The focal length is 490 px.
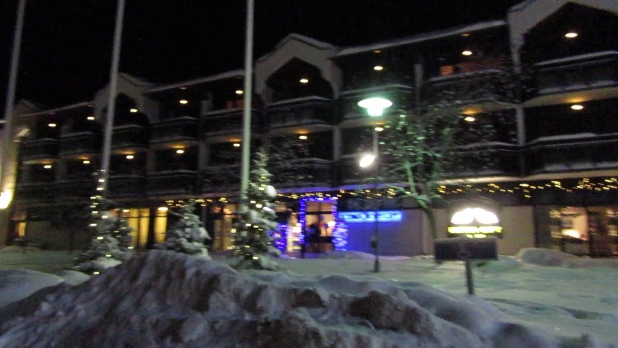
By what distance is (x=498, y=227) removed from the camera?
2197 cm

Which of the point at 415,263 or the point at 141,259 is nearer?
the point at 141,259

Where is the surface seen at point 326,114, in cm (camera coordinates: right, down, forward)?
(94, -314, 2595)

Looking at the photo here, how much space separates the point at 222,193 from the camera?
28.8 metres

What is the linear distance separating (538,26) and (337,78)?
10.1m

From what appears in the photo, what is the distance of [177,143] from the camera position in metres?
31.2

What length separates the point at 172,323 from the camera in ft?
19.0

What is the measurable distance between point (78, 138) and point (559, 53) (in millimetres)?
31407

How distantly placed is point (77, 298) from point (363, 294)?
4222 mm

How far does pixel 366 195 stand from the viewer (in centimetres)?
2469

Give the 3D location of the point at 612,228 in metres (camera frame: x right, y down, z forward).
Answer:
(12.67, 2.28, 20.52)

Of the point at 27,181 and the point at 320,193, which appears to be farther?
the point at 27,181

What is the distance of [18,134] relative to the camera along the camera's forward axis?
132 ft

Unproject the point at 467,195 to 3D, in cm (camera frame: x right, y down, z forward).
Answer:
(732, 100, 2269)

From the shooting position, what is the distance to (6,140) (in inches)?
752

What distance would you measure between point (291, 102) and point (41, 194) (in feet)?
72.6

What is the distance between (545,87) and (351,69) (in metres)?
9.87

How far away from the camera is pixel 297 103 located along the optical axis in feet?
85.5

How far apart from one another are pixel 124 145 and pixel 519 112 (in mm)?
24515

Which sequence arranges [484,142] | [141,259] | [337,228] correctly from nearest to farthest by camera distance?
[141,259], [484,142], [337,228]

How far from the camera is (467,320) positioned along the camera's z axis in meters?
5.45

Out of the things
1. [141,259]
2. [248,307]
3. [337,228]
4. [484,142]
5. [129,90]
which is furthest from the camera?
[129,90]
